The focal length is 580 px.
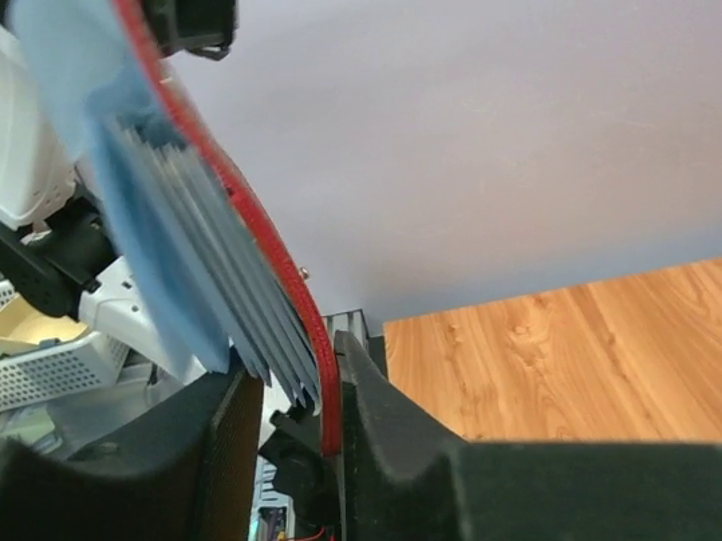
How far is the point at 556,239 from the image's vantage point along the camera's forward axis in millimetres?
767

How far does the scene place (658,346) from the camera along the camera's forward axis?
646 millimetres

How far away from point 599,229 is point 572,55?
0.229 metres

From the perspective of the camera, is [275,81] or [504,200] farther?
[504,200]

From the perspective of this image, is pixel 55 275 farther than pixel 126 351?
No

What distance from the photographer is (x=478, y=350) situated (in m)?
0.704

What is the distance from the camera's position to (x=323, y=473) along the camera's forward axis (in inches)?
18.15

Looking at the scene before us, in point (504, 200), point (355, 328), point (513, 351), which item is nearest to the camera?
point (513, 351)

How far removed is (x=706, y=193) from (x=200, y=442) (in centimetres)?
80.9

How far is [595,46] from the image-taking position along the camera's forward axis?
0.641 metres

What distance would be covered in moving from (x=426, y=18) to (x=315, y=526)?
52.5cm

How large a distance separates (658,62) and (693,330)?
0.298 metres

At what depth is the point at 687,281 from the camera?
0.722 metres

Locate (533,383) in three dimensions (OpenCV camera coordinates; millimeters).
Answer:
(186, 123, 640)

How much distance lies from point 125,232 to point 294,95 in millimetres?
579

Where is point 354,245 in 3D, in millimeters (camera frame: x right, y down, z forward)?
(-10, -33, 764)

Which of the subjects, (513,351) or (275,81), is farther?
(513,351)

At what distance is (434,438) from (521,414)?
1.853 ft

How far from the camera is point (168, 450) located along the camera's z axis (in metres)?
0.072

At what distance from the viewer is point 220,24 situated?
8.47 inches

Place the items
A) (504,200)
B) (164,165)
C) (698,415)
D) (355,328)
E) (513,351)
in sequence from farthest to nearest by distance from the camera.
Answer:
(355,328) > (504,200) > (513,351) > (698,415) > (164,165)

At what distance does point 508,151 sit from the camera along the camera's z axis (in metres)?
0.702

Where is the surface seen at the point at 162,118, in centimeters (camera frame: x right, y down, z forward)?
(-3.6, -2.8, 10.2)
